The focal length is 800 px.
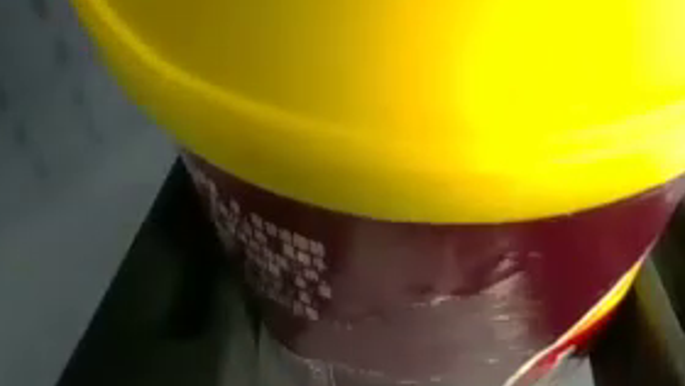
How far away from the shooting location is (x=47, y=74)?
28.6cm

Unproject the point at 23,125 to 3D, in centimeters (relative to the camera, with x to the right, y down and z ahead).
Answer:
(-11.7, -2.5, 29.5)

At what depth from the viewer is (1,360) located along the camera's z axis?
0.293m

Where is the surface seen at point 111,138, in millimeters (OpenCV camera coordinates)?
(-96, -23, 333)

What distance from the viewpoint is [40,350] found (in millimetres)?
294

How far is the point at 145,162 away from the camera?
332 mm

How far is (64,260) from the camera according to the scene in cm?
31.2

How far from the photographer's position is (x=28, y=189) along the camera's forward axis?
316 millimetres

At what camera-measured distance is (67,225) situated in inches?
12.55

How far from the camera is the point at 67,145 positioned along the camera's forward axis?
0.317m

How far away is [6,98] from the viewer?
0.924 ft
